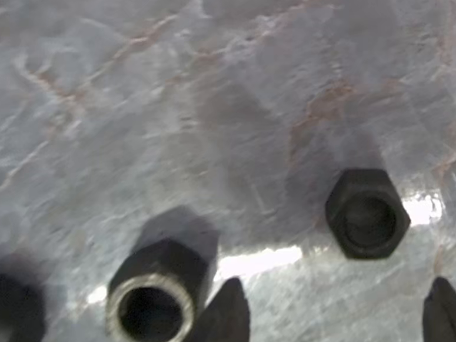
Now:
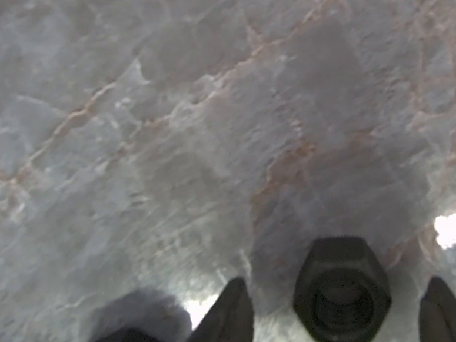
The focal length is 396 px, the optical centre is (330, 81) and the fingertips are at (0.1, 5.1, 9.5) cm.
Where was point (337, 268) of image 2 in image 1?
[368, 190]
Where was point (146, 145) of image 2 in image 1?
[200, 74]
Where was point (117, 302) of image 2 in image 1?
[160, 216]
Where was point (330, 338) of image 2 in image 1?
[356, 249]
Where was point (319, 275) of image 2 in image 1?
[353, 195]
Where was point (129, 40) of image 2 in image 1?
out of view
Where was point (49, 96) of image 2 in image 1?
[112, 21]
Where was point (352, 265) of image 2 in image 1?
[381, 189]
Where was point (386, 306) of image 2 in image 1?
[405, 226]
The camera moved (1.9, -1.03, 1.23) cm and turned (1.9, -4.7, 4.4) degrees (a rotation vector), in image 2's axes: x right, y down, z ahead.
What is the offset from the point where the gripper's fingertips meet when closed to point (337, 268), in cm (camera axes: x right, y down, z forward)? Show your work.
Same point in image 1: (368, 190)
Lens distortion: small
With the camera's turn undone = (368, 190) rotated by (-1.9, 4.7, -4.4) degrees = (411, 201)
Parallax in x = 411 - 337 = 74 px
Pixels from centre = 411 - 330 = 81 px
Depth = (focal length * move right - pixels from centre * move ahead) / parallax = (396 * 1.9 - 81 * 1.23) / 74 = (752.4 - 99.63) / 74 = 652.77 / 74 = 8.8 cm
Right of the camera ≈ 0.2 cm
Down from the camera ≈ 3.9 cm
Offset = (right, down, depth) - fingertips = (0.2, 3.9, 8.8) - (0.1, 5.1, 9.5) = (0.1, -1.2, -0.7) cm
Between the fingers? maybe
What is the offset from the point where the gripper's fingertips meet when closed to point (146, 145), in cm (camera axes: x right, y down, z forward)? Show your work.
Same point in image 1: (200, 74)
Lens distortion: small
With the camera's turn undone = (200, 74) rotated by (-1.9, 4.7, -4.4) degrees = (235, 96)
Parallax in x = 235 - 146 = 89 px
Pixels from centre = 235 - 330 = -95 px
Depth = (focal length * move right - pixels from centre * move ahead) / parallax = (396 * 1.9 - (-95) * 1.23) / 89 = (752.4 - (-116.85)) / 89 = 869.25 / 89 = 9.8 cm
Right of the camera = (x - centre x) * depth / focal length = (146 - 330) * 9.8 / 396 = -4.6 cm
Down from the camera = (y - centre y) * depth / focal length = (145 - 81) * 9.8 / 396 = 1.6 cm
Offset = (right, down, depth) - fingertips = (-4.6, 1.6, 9.8) - (0.1, 5.1, 9.5) = (-4.7, -3.5, 0.3) cm
Between the fingers? no
